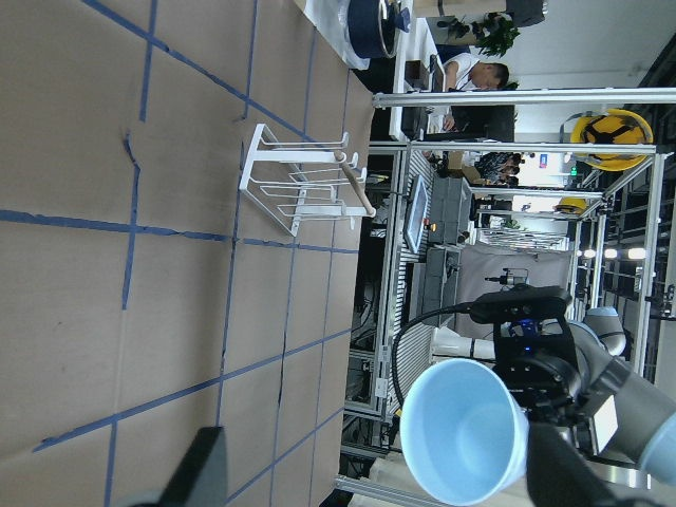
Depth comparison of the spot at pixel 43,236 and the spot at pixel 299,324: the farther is the spot at pixel 299,324.
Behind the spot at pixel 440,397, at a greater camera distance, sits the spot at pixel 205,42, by 0.378m.
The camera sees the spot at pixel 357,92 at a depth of 1.353m.
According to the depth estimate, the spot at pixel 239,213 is 0.842m from the camera.
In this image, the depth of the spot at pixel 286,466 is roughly 1.126m.
